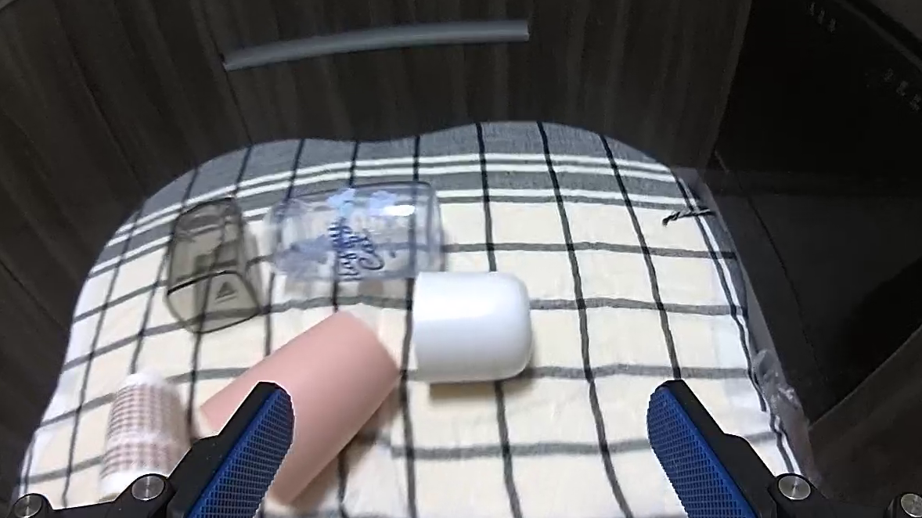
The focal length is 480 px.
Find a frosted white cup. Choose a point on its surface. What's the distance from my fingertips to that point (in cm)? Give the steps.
Where the fingertips would meet: pixel (474, 388), depth ~ 12.9 cm
Frosted white cup: pixel (469, 318), depth ~ 26.3 cm
Ahead = object depth - fingertip depth = 26.3 - 12.9 = 13.4 cm
Right of the fingertips ~ -0.2 cm
Down from the fingertips ~ -0.2 cm
Total distance = sqrt(ahead**2 + right**2 + down**2) = sqrt(13.4**2 + (-0.2)**2 + (-0.2)**2) = 13.4 cm
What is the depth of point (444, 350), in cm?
26.3
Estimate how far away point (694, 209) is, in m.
0.394
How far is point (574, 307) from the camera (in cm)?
33.7
